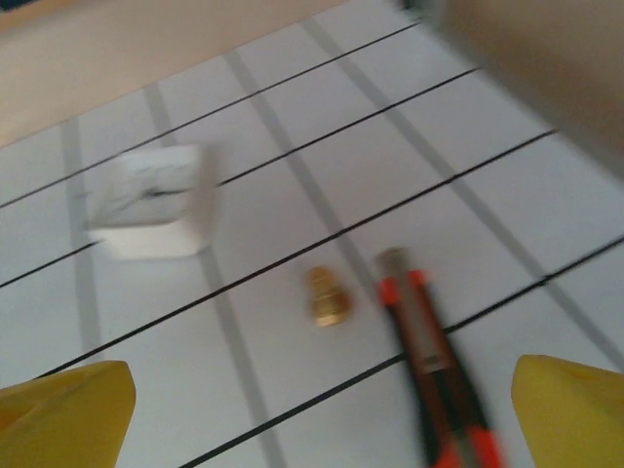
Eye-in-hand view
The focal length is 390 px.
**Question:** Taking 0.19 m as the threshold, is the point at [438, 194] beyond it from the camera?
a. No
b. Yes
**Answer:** b

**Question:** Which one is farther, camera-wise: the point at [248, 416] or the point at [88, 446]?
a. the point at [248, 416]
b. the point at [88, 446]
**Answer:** a

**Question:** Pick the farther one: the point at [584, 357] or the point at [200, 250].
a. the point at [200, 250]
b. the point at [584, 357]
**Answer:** a

